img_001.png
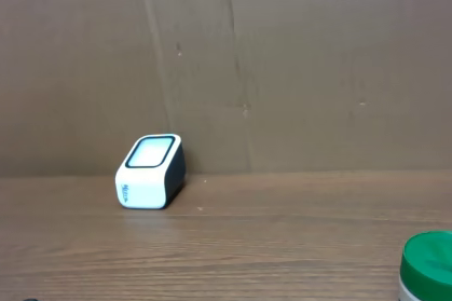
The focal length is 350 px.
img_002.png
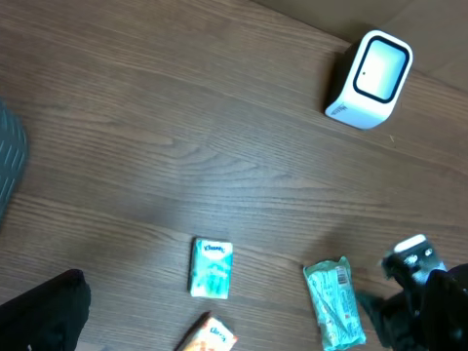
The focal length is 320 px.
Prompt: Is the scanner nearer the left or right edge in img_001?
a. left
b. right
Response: a. left

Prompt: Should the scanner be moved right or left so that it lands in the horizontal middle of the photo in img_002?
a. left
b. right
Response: a. left

